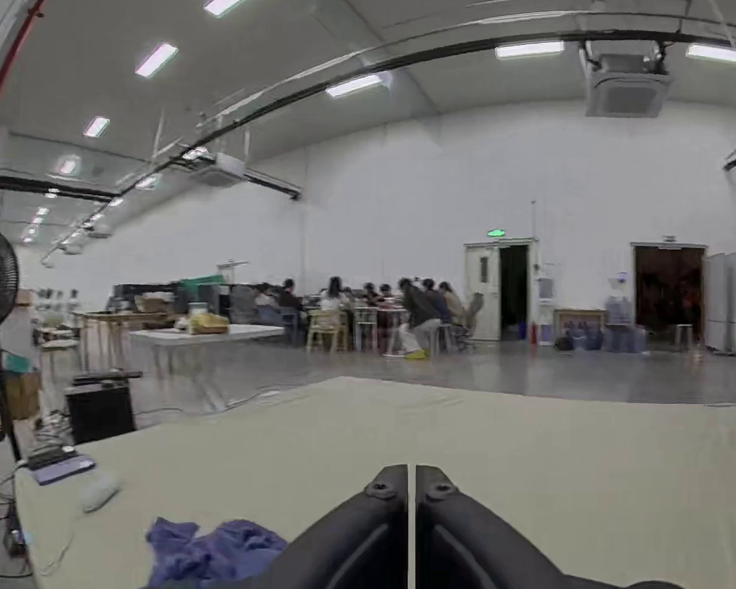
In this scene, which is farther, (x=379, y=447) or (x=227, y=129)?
(x=227, y=129)

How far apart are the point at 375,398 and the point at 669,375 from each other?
4217 millimetres

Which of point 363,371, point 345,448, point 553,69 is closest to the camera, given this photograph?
point 345,448

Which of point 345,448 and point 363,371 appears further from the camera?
point 363,371

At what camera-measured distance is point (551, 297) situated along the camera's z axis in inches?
240.50

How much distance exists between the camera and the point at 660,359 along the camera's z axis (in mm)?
4151

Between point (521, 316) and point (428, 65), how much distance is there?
5329 mm

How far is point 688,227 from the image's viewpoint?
4.777 metres

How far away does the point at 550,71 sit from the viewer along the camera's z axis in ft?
16.933

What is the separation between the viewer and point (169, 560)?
0.324 meters

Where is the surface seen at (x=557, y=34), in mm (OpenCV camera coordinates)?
(1892, -2828, 2682)

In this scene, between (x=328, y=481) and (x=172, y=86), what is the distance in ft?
25.900

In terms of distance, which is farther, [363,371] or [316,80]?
[316,80]

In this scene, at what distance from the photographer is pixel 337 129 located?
841.3 centimetres

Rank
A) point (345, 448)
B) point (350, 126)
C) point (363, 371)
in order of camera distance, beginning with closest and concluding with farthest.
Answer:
point (345, 448), point (363, 371), point (350, 126)

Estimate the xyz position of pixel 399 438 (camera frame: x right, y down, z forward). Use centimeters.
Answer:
(8.3, 39.6, 90.9)

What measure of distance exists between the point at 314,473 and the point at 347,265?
26.185 ft

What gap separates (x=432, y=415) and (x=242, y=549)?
2.655ft

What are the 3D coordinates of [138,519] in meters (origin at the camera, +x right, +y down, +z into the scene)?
(-0.428, 0.387, 0.457)

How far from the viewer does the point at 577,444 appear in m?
0.749

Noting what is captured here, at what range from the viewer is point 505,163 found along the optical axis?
670.1cm

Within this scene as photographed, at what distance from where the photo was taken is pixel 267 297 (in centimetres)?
674.2

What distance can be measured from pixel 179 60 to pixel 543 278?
8.087m
